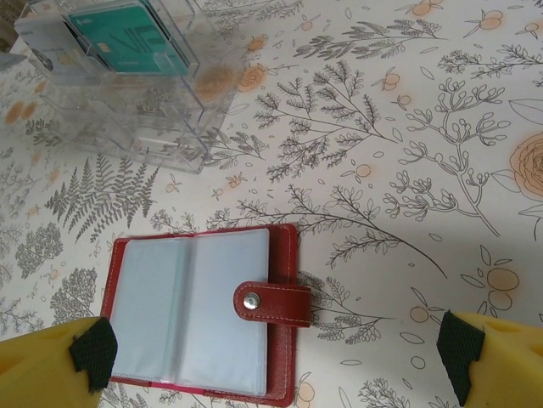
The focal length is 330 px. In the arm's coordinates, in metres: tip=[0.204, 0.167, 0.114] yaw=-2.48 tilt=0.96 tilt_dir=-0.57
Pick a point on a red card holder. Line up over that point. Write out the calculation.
Red card holder: pixel (283, 308)
Where the gripper would land: (358, 342)
Error right in the image ~ -0.034 m
Error up in the image ~ 0.018 m
Image right, in the arm's axes = (cos(yaw), sin(yaw)) = (cos(-2.48), sin(-2.48)) = (-0.789, -0.614)
Image up, in the arm's axes = (-sin(yaw), cos(yaw)) = (0.614, -0.789)
Move = error right * image right + error up * image up = -0.034 * (-0.789, -0.614) + 0.018 * (0.614, -0.789) = (0.038, 0.007) m
New position = tip + move = (0.204, 0.167) + (0.038, 0.007) = (0.242, 0.174) m
Distance to move = sqrt(0.038**2 + 0.007**2) = 0.039 m
Lined up already (within 0.02 m)? 0.039 >= 0.02, so no
